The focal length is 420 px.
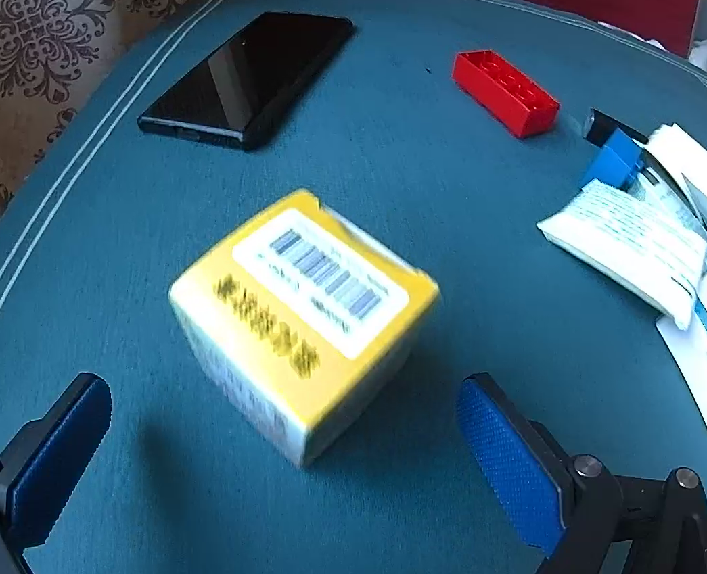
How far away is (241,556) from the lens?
98 mm

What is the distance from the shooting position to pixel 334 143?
0.639ft

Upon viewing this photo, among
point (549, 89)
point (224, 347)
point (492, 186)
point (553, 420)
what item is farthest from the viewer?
point (549, 89)

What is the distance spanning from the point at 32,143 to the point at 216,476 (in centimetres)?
33.1

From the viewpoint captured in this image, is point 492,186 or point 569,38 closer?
point 492,186

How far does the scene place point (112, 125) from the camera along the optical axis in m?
0.202

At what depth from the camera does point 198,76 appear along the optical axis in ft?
0.699

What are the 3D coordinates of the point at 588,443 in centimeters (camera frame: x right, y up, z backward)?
(8.6, -5.5, -12.4)

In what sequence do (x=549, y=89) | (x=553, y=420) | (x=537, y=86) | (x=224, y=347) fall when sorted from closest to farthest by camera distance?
(x=224, y=347)
(x=553, y=420)
(x=537, y=86)
(x=549, y=89)

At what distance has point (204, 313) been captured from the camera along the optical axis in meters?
0.082

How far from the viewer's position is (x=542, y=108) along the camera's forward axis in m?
0.199

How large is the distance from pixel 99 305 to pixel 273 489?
0.094 m

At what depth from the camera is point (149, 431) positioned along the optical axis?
114 millimetres

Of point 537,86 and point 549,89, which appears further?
point 549,89

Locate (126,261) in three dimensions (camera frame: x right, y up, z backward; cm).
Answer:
(-9.1, 0.9, -14.9)

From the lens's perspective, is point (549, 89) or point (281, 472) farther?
point (549, 89)

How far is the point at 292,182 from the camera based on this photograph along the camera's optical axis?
0.178 metres

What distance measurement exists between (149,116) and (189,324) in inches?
6.30

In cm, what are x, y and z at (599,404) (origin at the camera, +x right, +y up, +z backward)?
(9.3, -4.4, -13.2)

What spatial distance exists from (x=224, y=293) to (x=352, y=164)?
4.75 inches

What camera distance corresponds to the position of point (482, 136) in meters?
0.209

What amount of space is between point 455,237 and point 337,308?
9.8 centimetres

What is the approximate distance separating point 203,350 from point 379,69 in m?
0.221
